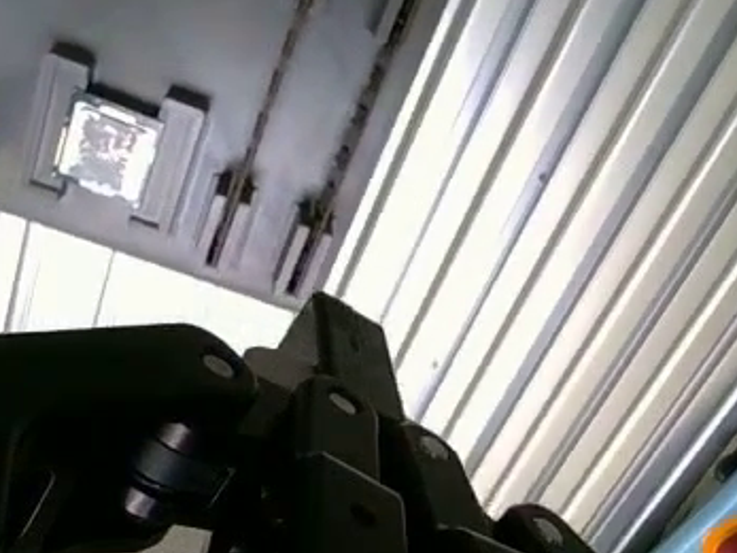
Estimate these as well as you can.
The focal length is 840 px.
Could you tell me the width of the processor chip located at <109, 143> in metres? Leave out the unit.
0.037

